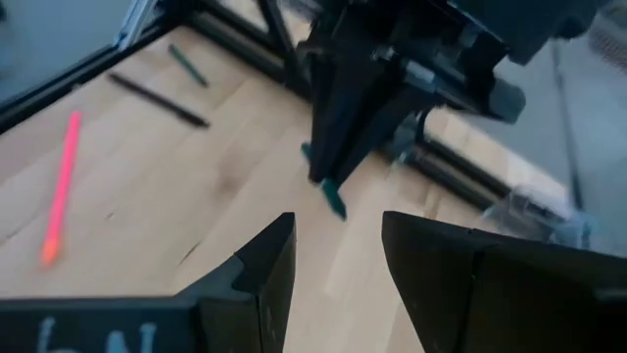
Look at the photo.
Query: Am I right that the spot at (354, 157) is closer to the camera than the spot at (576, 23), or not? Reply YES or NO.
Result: NO
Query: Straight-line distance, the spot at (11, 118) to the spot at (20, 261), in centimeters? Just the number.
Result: 16.2
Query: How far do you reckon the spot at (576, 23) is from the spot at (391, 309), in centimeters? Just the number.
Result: 34.2
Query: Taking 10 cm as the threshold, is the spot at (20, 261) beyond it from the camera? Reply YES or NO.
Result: YES
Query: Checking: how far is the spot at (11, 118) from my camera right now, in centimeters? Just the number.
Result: 33.4
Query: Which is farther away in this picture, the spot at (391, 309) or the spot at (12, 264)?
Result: spot at (391, 309)
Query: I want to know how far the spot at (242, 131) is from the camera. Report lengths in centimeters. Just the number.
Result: 43.3
